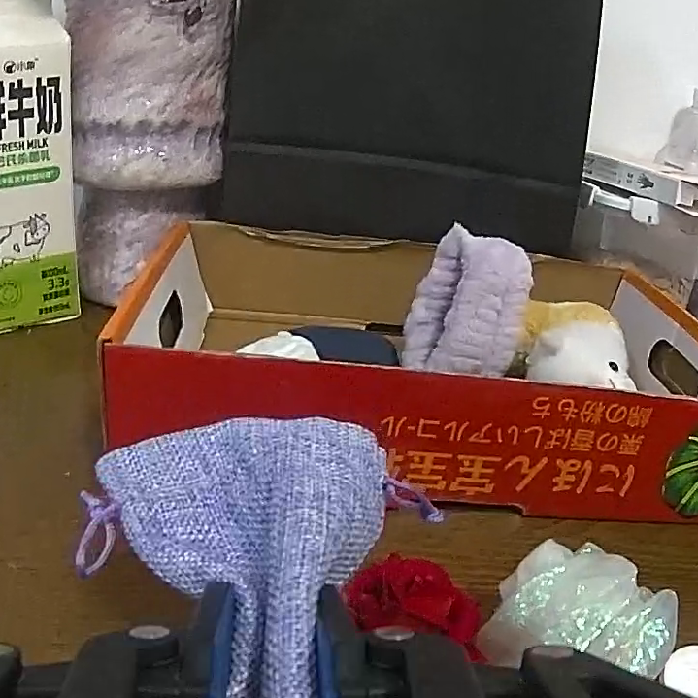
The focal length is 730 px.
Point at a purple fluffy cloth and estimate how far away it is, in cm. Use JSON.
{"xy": [469, 309], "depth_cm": 37.8}
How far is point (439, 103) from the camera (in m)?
0.458
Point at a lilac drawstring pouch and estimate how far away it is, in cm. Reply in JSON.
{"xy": [275, 511], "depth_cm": 17.0}
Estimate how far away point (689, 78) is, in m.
0.531
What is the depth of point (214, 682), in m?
0.097
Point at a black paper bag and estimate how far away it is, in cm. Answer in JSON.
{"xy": [415, 42], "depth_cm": 44.0}
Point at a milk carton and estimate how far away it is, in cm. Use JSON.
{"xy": [11, 54], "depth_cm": 39.5}
